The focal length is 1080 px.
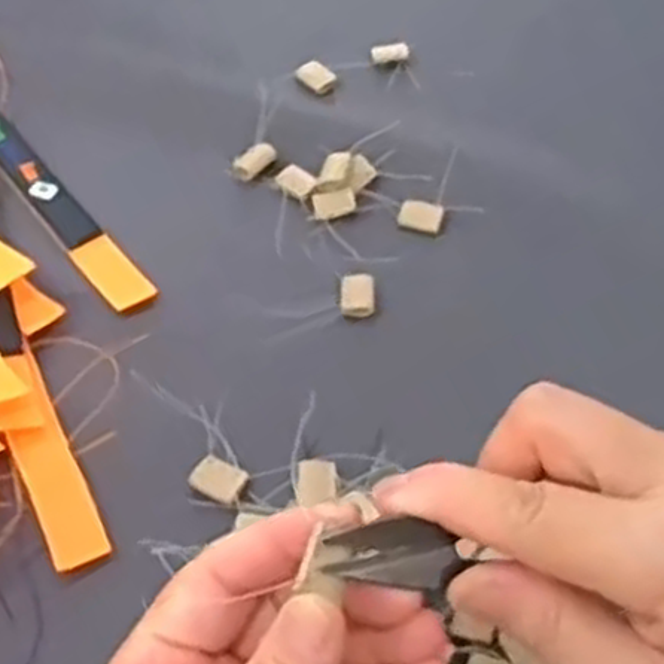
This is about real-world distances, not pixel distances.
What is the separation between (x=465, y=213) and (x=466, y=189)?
1.5 cm

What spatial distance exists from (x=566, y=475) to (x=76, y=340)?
0.847ft

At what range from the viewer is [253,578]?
291mm

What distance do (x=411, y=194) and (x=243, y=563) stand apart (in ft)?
0.855

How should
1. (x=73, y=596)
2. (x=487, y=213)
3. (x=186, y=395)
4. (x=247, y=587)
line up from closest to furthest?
1. (x=247, y=587)
2. (x=73, y=596)
3. (x=186, y=395)
4. (x=487, y=213)

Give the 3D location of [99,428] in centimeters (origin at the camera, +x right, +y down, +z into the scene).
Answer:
(-9.4, 3.9, 43.8)

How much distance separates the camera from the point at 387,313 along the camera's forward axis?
18.40 inches

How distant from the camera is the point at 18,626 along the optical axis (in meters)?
0.390

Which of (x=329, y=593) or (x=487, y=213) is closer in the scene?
(x=329, y=593)

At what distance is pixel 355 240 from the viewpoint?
0.493m

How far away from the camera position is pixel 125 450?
16.95 inches

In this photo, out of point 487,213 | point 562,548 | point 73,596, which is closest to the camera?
point 562,548

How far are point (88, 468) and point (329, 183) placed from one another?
0.176 metres

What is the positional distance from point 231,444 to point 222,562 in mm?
140

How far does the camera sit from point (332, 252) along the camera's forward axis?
1.603 ft

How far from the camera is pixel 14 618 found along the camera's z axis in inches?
15.44

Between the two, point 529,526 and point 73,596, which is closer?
point 529,526

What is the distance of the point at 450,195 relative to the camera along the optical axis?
0.503m

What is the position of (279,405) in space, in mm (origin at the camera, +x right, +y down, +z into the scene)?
(-21, 30, 441)

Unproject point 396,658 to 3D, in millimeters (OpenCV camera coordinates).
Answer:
(17, 87, 288)

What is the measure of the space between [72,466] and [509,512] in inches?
8.44

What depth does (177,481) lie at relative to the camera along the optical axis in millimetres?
420
